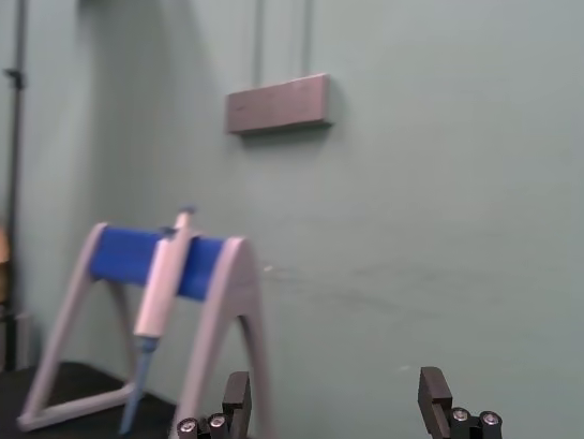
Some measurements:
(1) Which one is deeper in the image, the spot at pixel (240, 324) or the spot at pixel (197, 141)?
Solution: the spot at pixel (197, 141)
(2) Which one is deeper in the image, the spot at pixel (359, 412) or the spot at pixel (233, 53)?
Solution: the spot at pixel (233, 53)
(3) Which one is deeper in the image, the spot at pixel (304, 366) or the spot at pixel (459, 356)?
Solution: the spot at pixel (304, 366)
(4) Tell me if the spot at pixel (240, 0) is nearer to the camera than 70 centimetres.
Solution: no
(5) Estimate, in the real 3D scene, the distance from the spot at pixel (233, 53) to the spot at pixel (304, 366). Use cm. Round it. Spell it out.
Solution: seventy-two centimetres
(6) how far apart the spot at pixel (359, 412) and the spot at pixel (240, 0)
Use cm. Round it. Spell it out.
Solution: ninety-two centimetres
